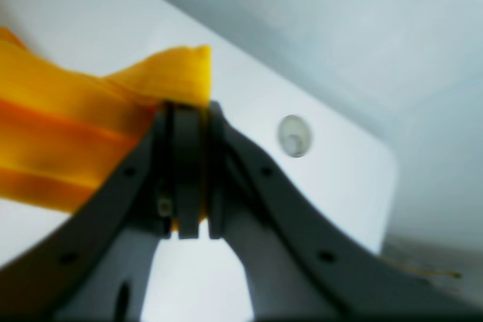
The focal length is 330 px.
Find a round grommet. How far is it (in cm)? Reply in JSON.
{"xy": [294, 136], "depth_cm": 54.5}
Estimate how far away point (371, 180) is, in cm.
59.4
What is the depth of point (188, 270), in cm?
43.8
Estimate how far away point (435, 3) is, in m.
0.40
